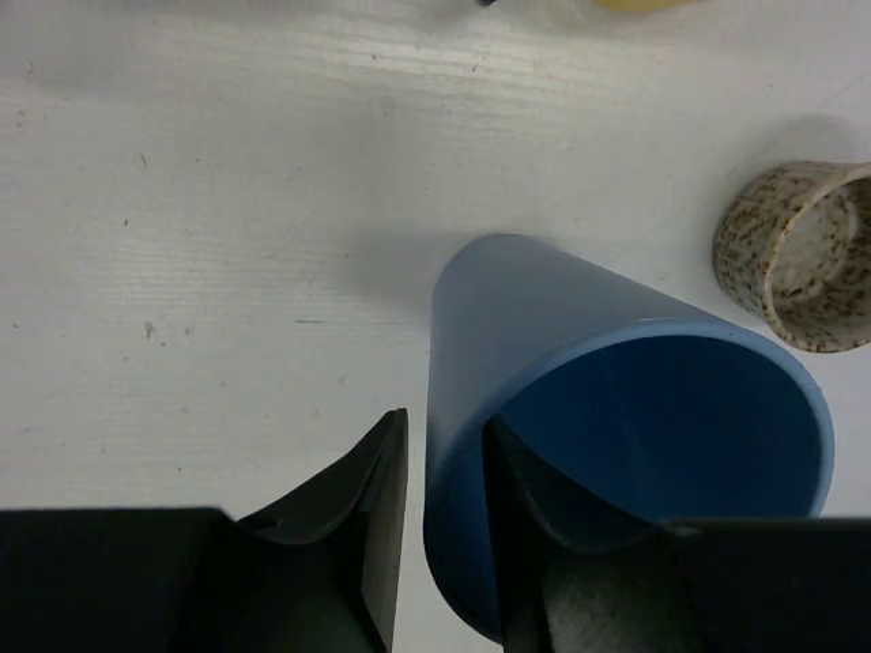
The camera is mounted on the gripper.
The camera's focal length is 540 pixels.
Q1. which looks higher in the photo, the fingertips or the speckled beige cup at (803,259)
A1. the speckled beige cup at (803,259)

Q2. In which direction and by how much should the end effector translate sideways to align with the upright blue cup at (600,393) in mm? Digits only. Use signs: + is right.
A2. +58

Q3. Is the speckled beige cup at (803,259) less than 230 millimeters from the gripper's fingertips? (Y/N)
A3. Y

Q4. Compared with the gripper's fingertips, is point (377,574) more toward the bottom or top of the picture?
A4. bottom

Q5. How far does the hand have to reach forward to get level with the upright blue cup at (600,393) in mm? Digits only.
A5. 27

